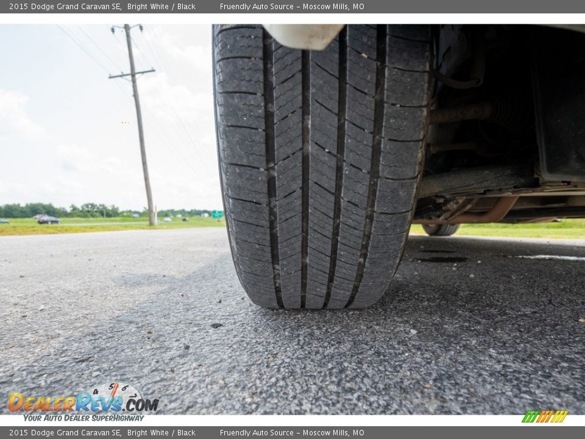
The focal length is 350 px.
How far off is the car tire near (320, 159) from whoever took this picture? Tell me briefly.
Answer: 47.4 centimetres or so.
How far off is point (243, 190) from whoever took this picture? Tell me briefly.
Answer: 49.8 centimetres or so.
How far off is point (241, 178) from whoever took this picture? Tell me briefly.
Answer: 49.2 centimetres or so.
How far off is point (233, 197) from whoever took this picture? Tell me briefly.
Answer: 50.4 centimetres or so.
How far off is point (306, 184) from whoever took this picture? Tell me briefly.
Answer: 49.3 centimetres or so.
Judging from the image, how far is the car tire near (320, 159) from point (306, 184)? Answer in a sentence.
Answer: My estimate is 4.2 centimetres.
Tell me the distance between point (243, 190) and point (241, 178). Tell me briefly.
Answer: Straight line: 1.8 centimetres.
